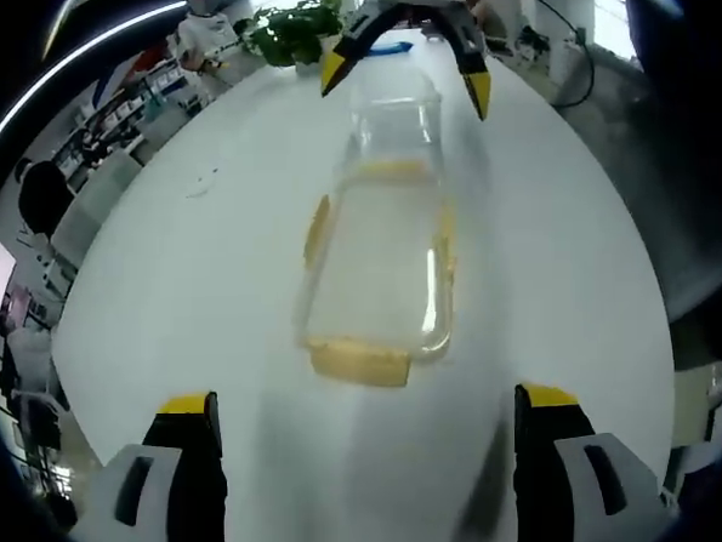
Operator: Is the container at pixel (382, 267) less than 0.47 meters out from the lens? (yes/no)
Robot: Yes.
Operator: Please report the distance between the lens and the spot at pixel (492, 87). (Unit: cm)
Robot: Around 35.9 centimeters.
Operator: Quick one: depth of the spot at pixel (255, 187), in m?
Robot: Around 0.295 meters.
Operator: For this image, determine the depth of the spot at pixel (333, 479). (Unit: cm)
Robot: Around 12.1 centimeters.
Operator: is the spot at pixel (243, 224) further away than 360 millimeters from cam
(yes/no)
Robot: No.
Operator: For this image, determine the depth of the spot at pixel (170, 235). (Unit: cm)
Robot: Around 29.6 centimeters.
